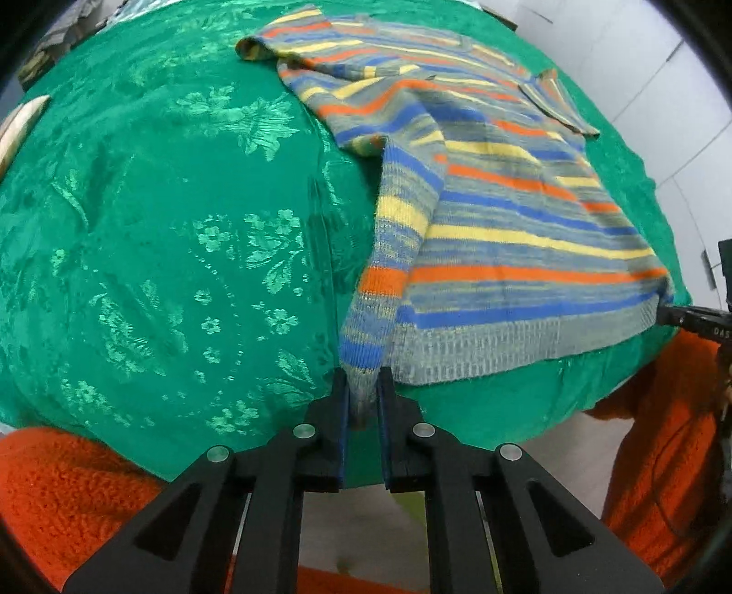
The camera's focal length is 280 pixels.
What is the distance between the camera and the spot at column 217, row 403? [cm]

Depth: 12.4 cm.

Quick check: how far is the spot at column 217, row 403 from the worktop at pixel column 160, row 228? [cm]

Approximately 10.9 cm.

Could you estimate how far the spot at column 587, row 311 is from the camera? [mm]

Its depth is about 141 mm.

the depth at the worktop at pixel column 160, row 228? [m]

It's about 0.135 m away.

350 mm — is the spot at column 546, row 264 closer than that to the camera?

Yes.

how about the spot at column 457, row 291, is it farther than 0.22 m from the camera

No.

